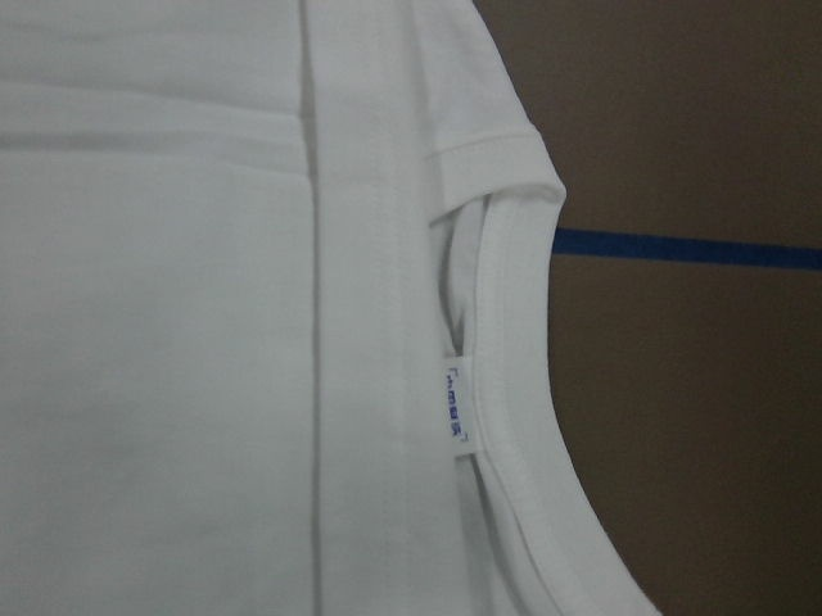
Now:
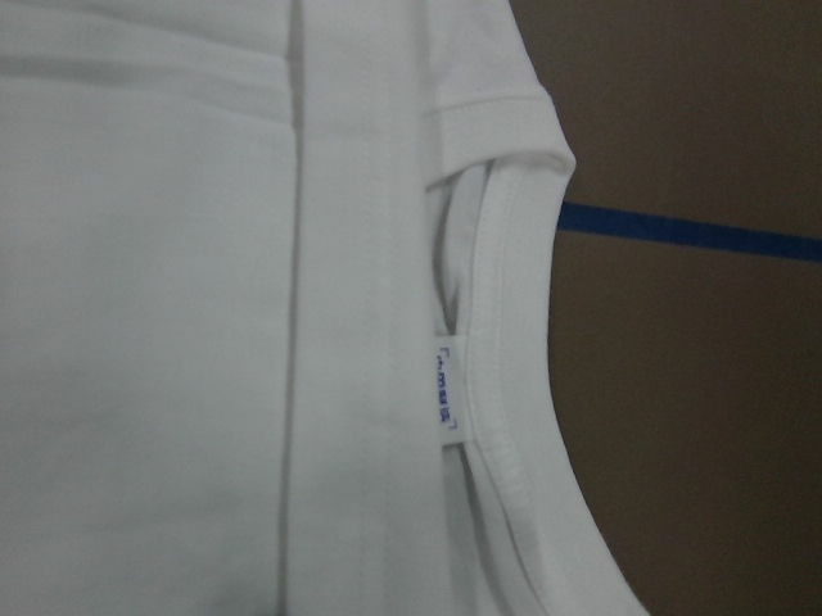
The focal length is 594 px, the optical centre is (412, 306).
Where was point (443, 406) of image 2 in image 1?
[454, 420]
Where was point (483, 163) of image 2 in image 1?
[481, 198]
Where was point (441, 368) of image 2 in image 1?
[451, 387]
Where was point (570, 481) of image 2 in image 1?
[575, 485]
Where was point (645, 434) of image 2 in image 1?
[644, 439]
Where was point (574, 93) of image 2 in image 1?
[563, 126]
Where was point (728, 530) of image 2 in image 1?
[729, 526]
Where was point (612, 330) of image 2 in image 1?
[608, 344]
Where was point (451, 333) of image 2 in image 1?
[459, 354]
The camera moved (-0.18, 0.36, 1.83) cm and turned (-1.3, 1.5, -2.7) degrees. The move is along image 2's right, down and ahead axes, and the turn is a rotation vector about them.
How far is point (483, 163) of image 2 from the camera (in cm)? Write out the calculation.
Match in image 1: (481, 198)
Lens distortion: small
Without the rotation = (481, 198) rotated by (1.3, -1.5, 2.7) degrees = (471, 187)
Disparity in y = 187 − 163 = 24 px
Pixels from centre = 187 − 306 = -119 px
Depth = (focal length × move down − pixels from centre × move ahead) / disparity = (594 × 0.36 − (-119) × 1.83) / 24 = (213.84 − (-217.77)) / 24 = 431.61 / 24 = 18.0 cm
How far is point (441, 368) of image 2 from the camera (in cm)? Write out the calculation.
Match in image 1: (451, 387)
Lens distortion: small
Without the rotation = (451, 387) rotated by (1.3, -1.5, 2.7) degrees = (432, 375)
Disparity in x = 432 − 441 = -9 px, too small to triangulate
Estimated depth ≈ 16.3 cm
